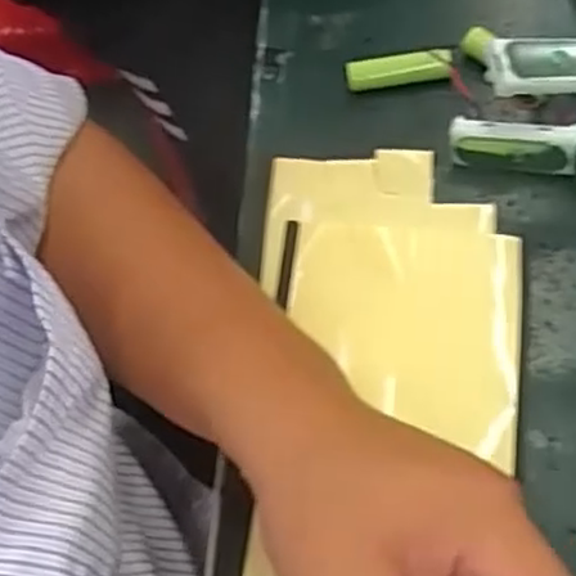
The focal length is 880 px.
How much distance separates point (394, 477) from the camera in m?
0.281

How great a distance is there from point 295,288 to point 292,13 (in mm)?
156

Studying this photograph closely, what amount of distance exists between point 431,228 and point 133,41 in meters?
0.430

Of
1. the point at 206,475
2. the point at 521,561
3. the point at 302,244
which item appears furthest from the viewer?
the point at 206,475

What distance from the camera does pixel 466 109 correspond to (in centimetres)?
40.2

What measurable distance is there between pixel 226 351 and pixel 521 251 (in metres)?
0.145

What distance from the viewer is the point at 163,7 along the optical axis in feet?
2.281

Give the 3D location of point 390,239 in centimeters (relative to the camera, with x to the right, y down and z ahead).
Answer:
(4.6, -2.2, 39.0)

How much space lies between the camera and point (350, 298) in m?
0.388

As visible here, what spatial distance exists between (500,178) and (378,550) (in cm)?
19.1

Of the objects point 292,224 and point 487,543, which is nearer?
point 487,543

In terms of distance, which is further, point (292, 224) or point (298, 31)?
point (298, 31)

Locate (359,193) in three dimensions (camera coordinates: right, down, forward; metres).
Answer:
(0.033, -0.044, 0.401)

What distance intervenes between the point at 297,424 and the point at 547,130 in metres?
0.174

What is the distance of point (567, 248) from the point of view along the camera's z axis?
379 millimetres

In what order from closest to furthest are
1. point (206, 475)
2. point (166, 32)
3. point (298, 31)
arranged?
point (298, 31)
point (206, 475)
point (166, 32)

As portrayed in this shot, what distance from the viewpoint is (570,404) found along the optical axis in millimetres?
358

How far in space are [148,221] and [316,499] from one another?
0.148 meters

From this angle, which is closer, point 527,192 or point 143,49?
point 527,192

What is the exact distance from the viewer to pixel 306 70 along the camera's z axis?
43.3 cm

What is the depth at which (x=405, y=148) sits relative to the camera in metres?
0.403

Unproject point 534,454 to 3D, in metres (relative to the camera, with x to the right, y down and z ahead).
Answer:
(0.100, 0.067, 0.356)

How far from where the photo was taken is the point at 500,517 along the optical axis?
0.881 feet
